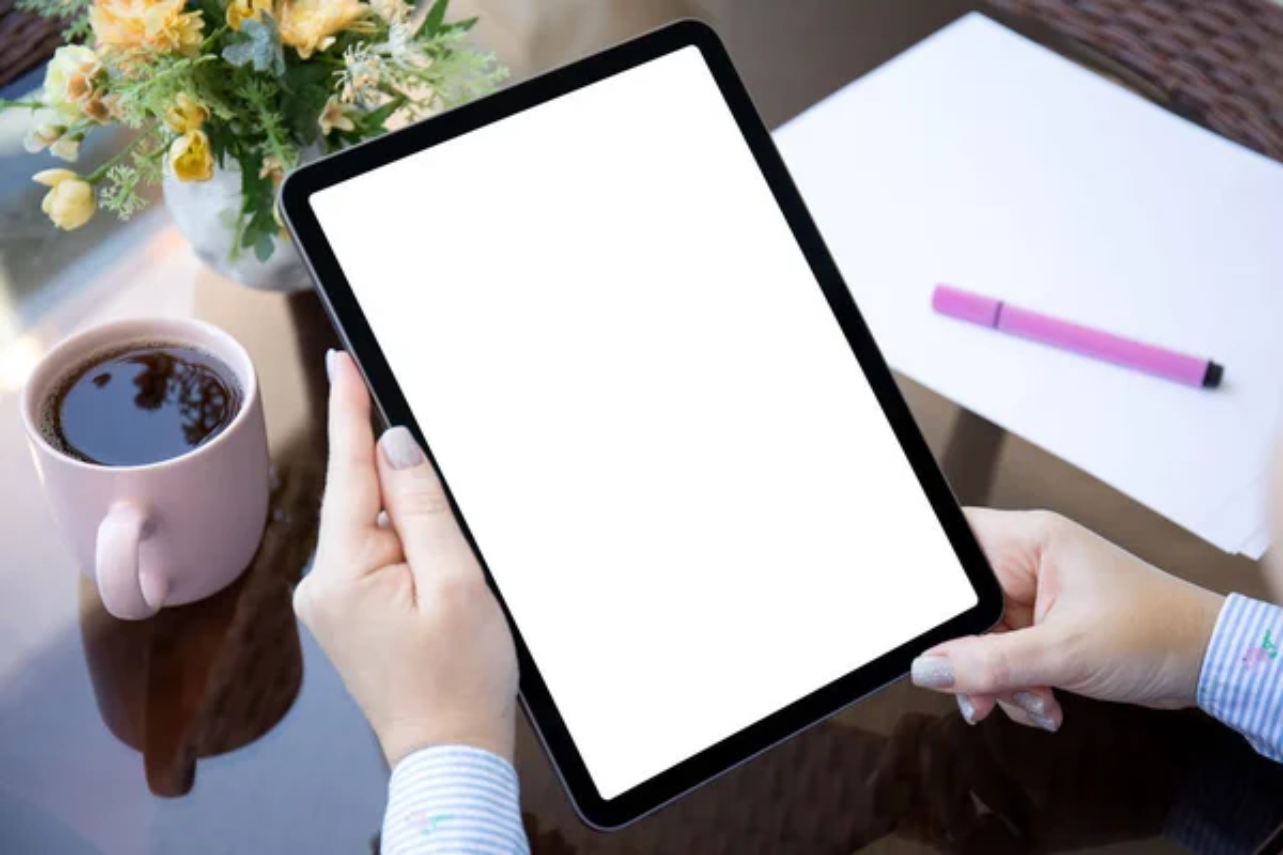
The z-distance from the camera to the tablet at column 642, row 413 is 32 inches.
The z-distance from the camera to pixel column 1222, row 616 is 34 inches.
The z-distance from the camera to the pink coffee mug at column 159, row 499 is 32 inches.
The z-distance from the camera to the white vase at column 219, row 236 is 36 inches.
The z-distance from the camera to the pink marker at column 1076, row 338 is 39 inches.
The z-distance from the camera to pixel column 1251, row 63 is 44 inches.
